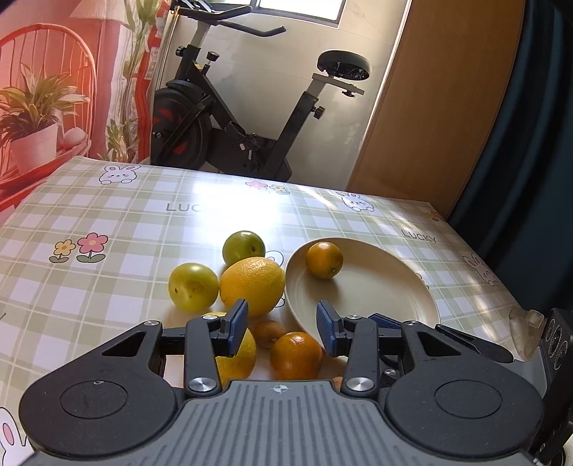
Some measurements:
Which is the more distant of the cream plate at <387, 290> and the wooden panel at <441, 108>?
The wooden panel
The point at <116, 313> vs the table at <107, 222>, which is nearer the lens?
The point at <116, 313>
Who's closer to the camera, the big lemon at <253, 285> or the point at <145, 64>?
The big lemon at <253, 285>
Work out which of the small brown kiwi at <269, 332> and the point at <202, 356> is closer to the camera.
The point at <202, 356>
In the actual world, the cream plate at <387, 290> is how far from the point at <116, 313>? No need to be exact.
296 millimeters
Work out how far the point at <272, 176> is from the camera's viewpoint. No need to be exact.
1050 millimeters
